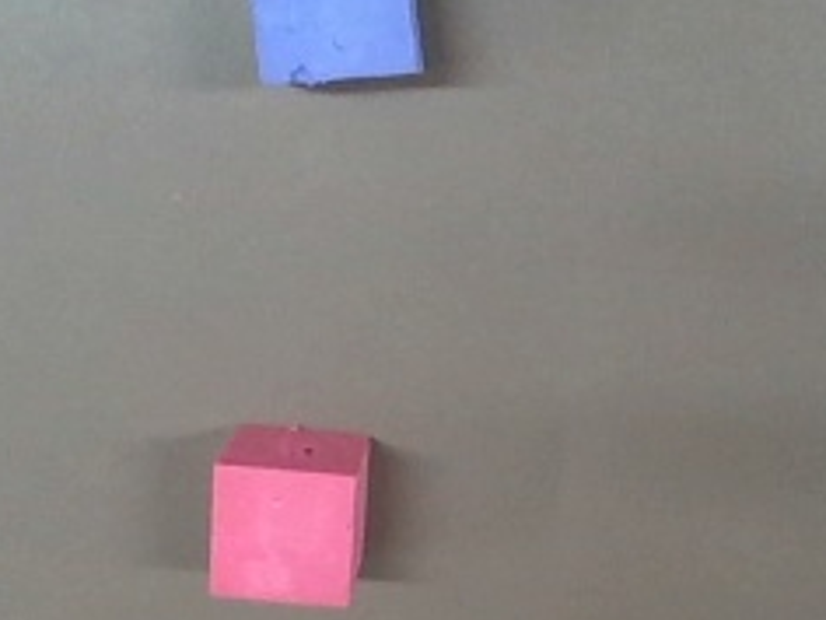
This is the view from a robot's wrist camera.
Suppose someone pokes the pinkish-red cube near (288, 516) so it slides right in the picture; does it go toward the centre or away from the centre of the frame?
toward the centre

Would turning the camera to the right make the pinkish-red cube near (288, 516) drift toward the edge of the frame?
yes

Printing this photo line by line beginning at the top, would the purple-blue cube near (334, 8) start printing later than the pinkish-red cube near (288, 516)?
no

